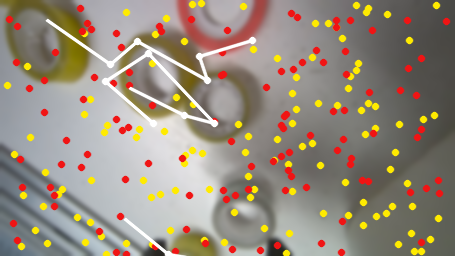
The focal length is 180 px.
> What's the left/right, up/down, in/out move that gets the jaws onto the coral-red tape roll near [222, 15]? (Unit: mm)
Right by 4 mm; up by 107 mm; forward by 75 mm.
